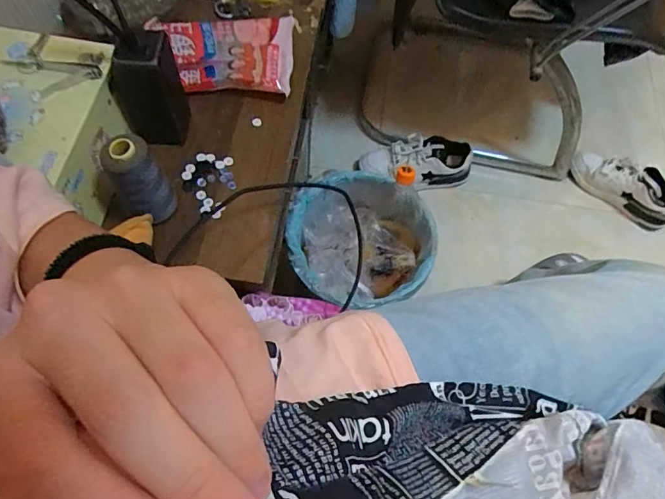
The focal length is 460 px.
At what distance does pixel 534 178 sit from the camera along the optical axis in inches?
46.17

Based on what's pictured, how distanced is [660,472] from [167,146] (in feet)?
1.907

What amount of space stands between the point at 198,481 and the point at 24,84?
0.496m

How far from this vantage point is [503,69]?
1535 mm

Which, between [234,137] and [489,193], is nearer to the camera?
[234,137]

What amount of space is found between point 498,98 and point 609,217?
663mm

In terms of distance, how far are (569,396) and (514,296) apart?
0.100 meters

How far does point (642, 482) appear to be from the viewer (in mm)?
333

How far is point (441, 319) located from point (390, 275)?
1.330ft

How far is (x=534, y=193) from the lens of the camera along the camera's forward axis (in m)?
1.183

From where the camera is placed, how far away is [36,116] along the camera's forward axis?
0.455 metres

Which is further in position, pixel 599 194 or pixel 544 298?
pixel 599 194

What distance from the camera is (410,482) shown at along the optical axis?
0.276 metres

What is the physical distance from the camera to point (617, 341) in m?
0.446

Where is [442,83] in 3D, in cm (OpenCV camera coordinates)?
(36.3, -54.7, 152.6)

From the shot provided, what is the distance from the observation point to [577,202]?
116.7 cm

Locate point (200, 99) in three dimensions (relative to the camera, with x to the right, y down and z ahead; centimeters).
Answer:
(-17.2, -19.5, 60.4)

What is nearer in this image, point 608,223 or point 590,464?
point 590,464

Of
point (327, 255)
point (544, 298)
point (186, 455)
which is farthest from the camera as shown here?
point (327, 255)

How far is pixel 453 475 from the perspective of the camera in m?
0.292

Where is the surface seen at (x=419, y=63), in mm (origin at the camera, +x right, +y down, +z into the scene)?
(266, -565, 1405)

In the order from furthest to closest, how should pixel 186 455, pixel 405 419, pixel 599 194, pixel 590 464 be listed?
pixel 599 194 → pixel 590 464 → pixel 405 419 → pixel 186 455

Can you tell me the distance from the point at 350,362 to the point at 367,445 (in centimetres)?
9.7
